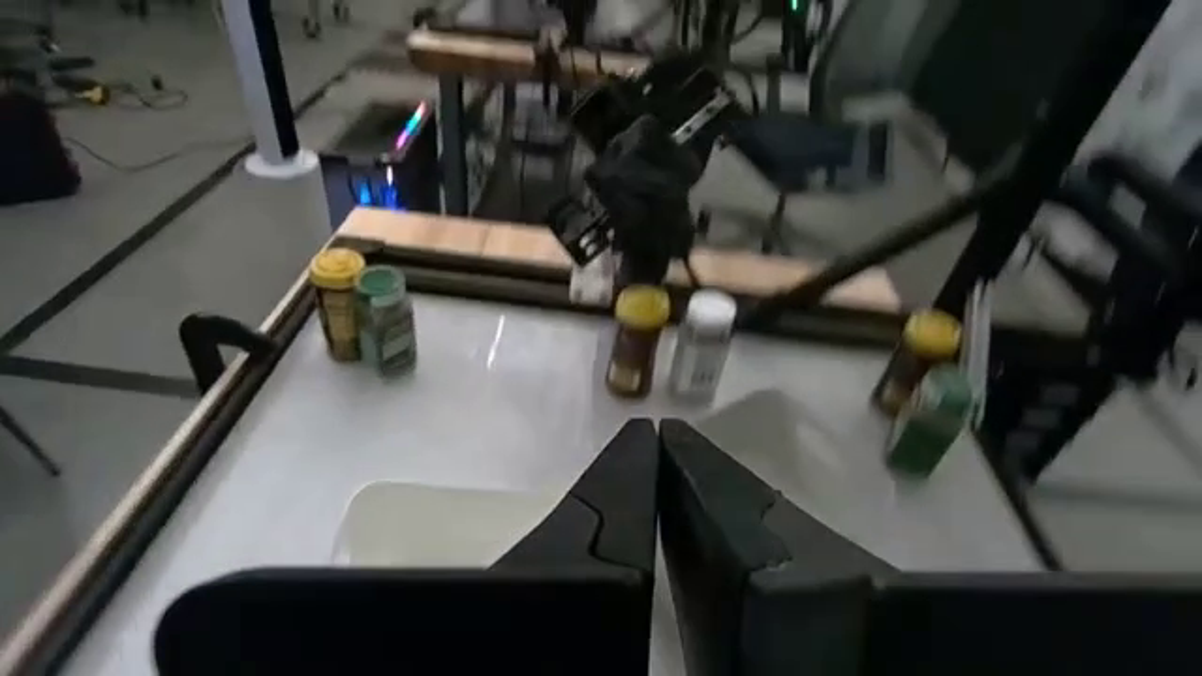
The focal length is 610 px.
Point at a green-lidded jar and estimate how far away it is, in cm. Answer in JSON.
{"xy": [382, 299], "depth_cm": 54.7}
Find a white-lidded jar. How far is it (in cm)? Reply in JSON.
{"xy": [703, 337], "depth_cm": 58.1}
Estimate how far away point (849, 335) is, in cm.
73.8
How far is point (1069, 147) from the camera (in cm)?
56.9
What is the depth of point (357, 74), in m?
3.714
